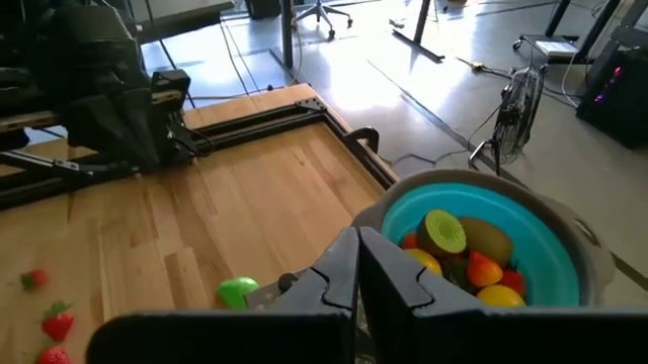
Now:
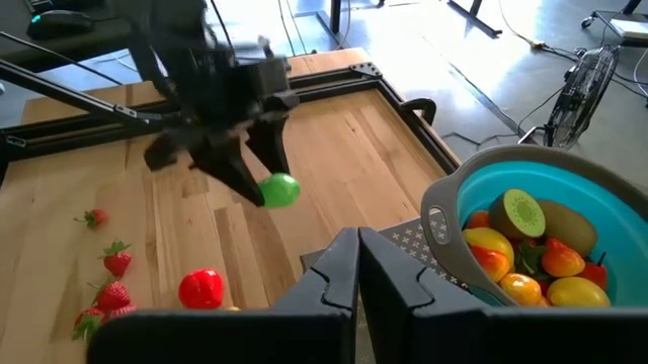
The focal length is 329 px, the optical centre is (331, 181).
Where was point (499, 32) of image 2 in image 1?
[442, 57]
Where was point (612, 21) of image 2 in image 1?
[537, 43]
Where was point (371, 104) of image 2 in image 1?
[318, 137]
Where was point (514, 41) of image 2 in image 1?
[456, 65]
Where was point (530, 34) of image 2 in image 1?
[469, 58]
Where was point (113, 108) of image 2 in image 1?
[52, 163]
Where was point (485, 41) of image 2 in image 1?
[430, 66]
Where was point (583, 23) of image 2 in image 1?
[514, 46]
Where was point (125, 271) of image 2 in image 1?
[66, 334]
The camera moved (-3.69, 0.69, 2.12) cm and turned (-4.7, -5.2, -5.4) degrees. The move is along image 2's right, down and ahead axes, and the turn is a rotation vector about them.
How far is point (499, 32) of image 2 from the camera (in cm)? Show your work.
Same point in image 1: (442, 57)
Lens distortion: small
Corrected for the turn = (442, 57) rotated by (4.7, 5.2, 5.4) degrees = (495, 33)
Shift in x = 495 - 499 = -4 px, too small to triangulate
Estimated depth ≈ 289.9 cm
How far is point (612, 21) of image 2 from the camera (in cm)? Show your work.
Same point in image 1: (537, 43)
Lens distortion: small
Corrected for the turn = (537, 43) rotated by (4.7, 5.2, 5.4) degrees = (606, 23)
Shift in x = 606 - 612 = -6 px, too small to triangulate
Estimated depth ≈ 284.0 cm
